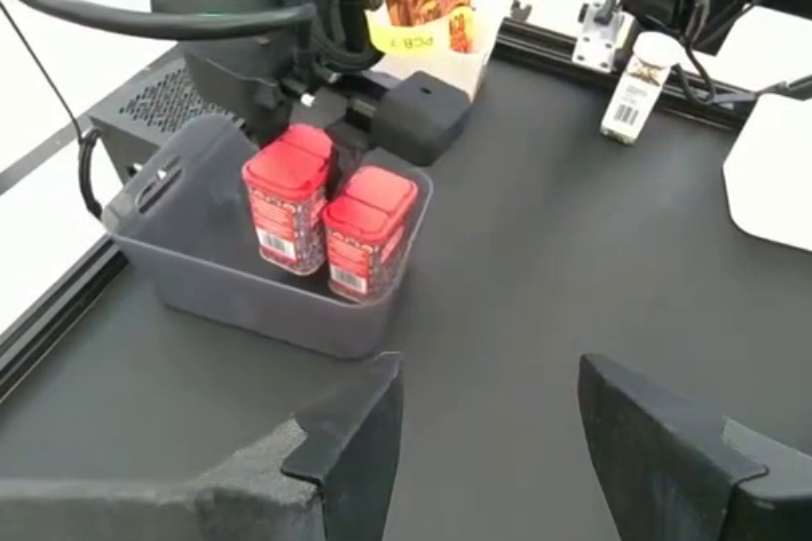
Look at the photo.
(1) does the grey bin located at column 199, row 275 fall within 60 centimetres of gripper tips
(yes/no)
Solution: yes
